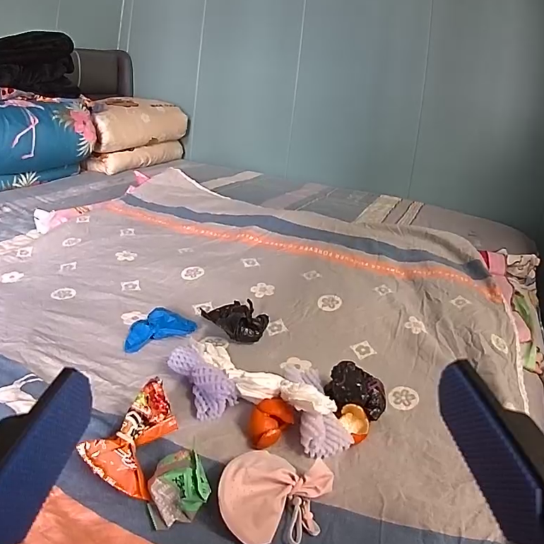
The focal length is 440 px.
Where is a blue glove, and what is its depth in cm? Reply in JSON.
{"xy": [159, 326], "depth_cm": 65.7}
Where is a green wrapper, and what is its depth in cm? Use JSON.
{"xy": [180, 485], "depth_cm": 34.7}
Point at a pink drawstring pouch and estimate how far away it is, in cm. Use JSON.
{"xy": [265, 496], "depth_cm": 35.5}
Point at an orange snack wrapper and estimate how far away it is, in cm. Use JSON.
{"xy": [131, 439], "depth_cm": 38.3}
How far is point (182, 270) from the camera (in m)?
0.88
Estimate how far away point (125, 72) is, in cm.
244.5
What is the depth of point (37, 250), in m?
0.92
